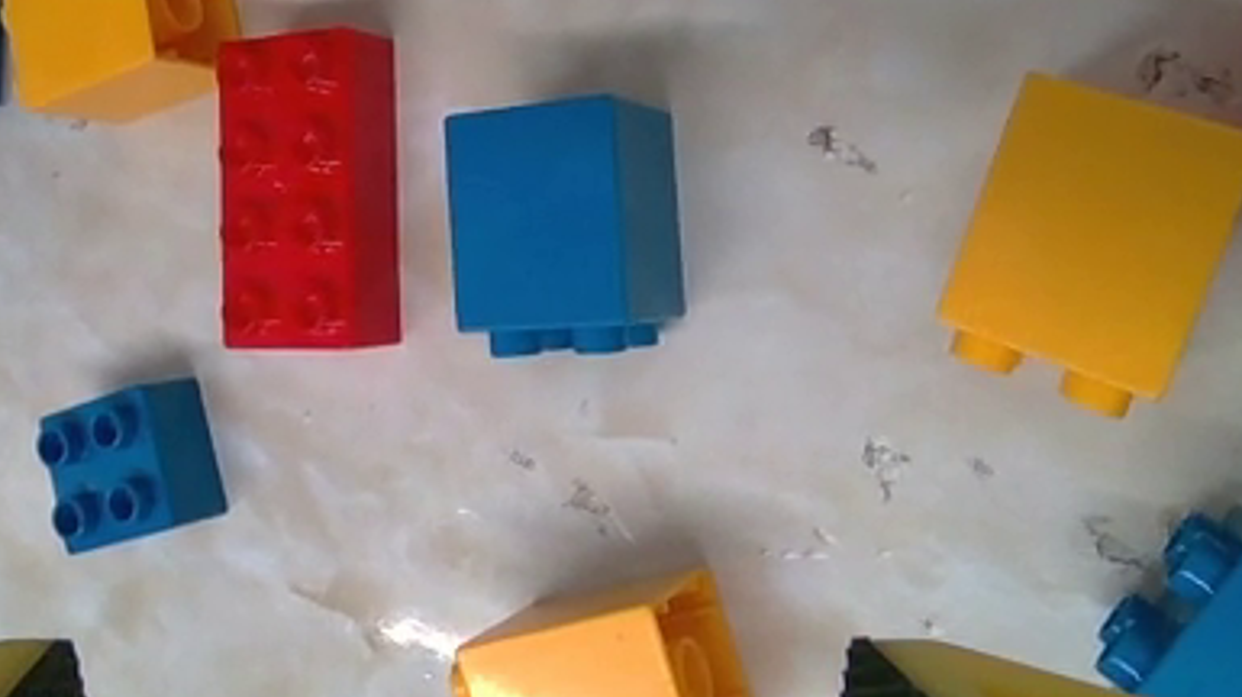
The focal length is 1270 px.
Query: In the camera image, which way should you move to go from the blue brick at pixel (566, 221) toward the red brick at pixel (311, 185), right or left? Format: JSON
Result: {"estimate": "left"}
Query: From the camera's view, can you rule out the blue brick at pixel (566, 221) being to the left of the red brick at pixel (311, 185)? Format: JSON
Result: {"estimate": "yes"}
